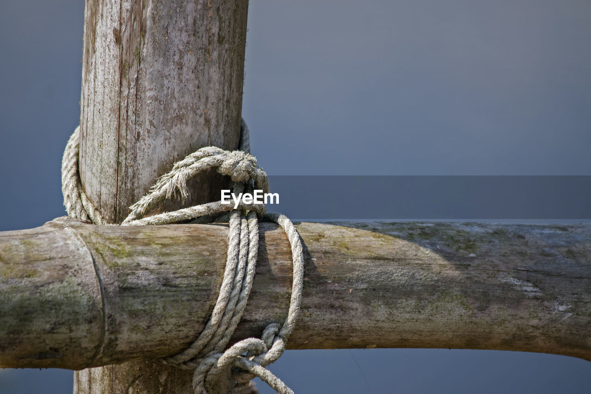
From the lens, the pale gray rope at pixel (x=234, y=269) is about 19 in away.
